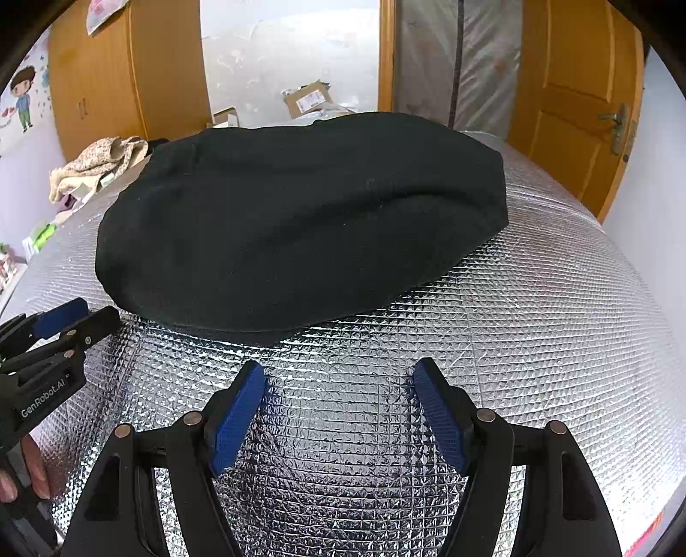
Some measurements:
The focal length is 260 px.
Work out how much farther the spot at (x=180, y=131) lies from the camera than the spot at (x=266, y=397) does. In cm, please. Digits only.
84.9
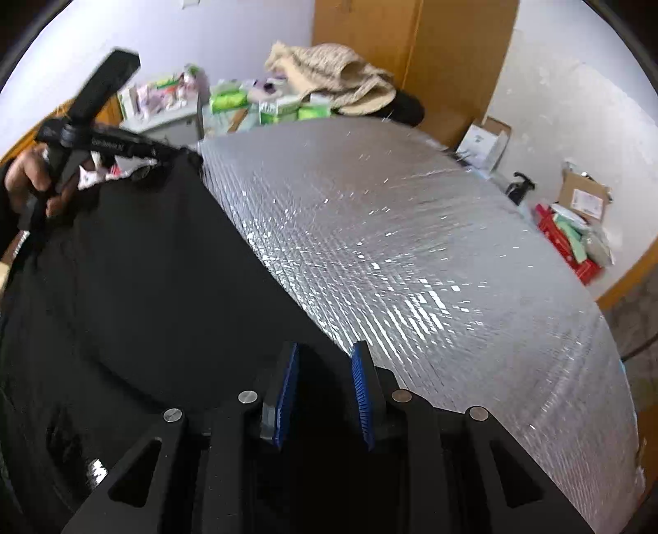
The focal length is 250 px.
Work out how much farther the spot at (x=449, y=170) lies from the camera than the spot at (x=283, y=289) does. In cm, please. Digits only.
13.1
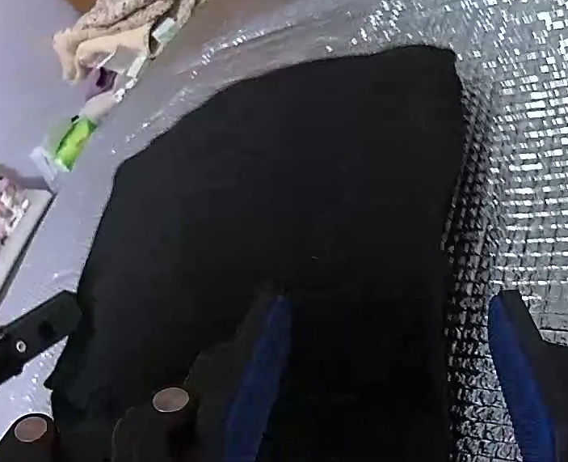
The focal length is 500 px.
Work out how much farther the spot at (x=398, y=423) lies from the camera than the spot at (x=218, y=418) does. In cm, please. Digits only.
5.3
